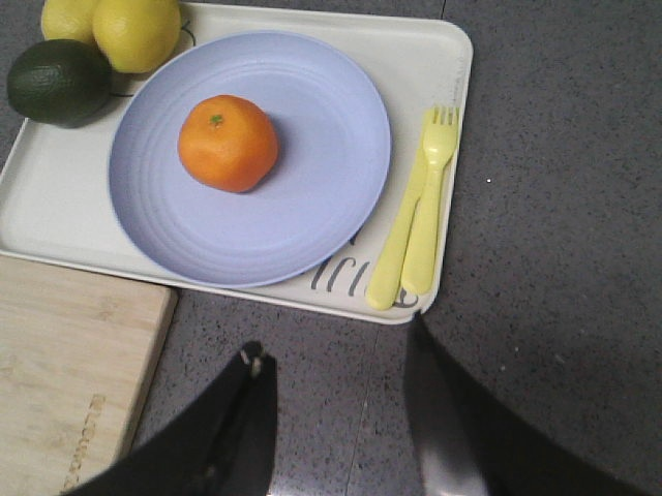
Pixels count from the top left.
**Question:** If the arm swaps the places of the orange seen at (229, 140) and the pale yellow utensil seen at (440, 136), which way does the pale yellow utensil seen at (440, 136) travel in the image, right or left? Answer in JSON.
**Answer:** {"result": "left"}

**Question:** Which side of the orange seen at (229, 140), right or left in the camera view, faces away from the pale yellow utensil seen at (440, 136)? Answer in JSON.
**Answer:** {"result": "left"}

